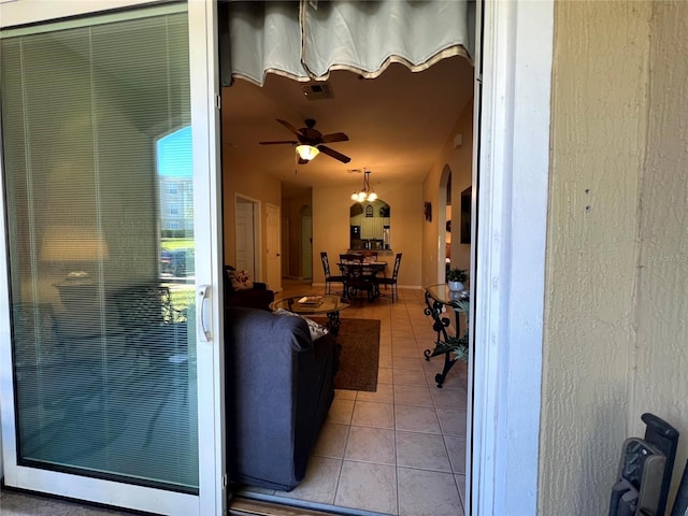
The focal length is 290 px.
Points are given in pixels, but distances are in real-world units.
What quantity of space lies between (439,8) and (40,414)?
101 inches

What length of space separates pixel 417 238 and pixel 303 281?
12.6 ft

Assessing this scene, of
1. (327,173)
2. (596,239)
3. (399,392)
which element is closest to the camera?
(596,239)

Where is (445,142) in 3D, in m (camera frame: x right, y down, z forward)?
(1.53, -1.75, 4.41)

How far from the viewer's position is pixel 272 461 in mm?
1410

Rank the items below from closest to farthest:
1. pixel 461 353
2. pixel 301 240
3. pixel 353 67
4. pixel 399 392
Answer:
pixel 353 67
pixel 461 353
pixel 399 392
pixel 301 240

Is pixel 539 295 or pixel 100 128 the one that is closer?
pixel 539 295

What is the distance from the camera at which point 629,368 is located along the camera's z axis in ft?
2.81

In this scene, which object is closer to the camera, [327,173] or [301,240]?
[327,173]

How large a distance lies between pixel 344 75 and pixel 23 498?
3.33 meters

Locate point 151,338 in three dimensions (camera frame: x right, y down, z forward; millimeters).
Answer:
(-866, 359, 1311)

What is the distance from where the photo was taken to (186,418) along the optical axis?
129 cm

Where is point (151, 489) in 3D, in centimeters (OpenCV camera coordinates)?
(-87, 104, 132)

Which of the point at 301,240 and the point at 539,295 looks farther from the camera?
the point at 301,240

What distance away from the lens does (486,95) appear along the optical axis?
3.15 feet

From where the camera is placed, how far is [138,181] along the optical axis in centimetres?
128

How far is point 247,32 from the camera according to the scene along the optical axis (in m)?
1.30

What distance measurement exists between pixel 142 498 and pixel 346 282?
4.77m

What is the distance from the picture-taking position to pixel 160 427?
1317mm

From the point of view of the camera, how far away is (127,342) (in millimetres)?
1332

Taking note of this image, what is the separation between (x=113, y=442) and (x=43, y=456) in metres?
0.42

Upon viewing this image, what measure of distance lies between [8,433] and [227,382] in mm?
1118

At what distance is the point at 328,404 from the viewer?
2041 mm
